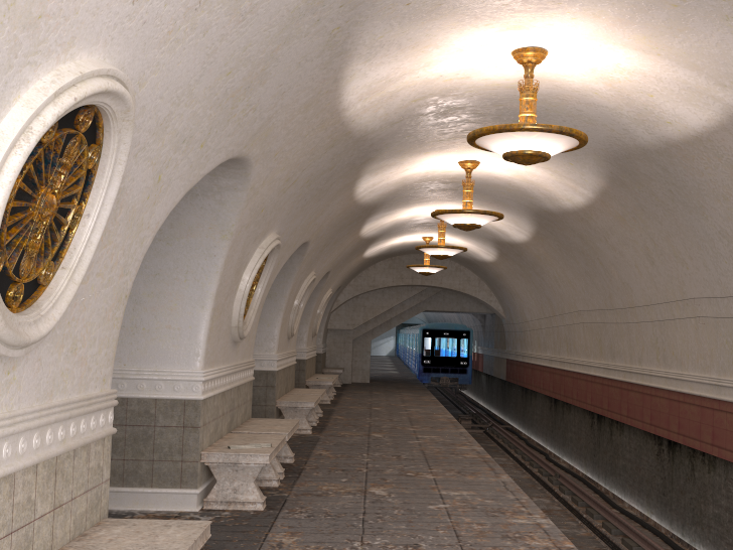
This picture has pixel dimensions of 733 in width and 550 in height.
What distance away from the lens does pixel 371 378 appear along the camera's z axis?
31788 millimetres

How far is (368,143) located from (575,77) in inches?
96.6

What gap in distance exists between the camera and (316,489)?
9.13 metres

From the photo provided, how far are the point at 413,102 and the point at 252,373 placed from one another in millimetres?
4304

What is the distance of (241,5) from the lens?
4.41 metres

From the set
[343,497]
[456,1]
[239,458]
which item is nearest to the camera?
[456,1]

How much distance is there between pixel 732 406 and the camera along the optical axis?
9.87m

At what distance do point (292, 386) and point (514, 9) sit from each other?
11.4 m

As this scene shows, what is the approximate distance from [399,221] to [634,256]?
6.53 meters

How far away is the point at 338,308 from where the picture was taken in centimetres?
2745

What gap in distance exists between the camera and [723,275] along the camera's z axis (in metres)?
9.62

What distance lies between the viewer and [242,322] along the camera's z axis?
9.27m

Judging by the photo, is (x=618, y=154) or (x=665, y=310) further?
(x=665, y=310)

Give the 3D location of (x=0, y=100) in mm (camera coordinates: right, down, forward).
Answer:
(-1209, -578, 3053)

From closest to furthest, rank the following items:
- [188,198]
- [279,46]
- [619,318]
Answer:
[279,46]
[188,198]
[619,318]

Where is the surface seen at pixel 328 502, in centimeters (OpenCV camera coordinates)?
(-35, 215, 844)

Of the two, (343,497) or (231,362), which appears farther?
(231,362)

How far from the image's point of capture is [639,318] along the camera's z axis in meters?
13.2

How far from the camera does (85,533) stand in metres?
4.78

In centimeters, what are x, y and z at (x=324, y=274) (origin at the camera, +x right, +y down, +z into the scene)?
(-83, -1, 1800)

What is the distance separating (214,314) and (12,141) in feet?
16.9

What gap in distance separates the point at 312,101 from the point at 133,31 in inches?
124

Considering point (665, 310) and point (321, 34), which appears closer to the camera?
point (321, 34)
